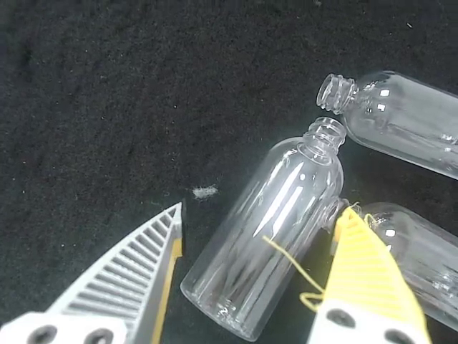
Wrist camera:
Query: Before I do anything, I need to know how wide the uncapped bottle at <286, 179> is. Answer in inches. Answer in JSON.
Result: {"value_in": 1.5}
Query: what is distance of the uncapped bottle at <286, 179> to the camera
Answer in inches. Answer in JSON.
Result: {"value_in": 5.8}
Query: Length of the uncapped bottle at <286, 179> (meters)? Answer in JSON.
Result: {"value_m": 0.110}
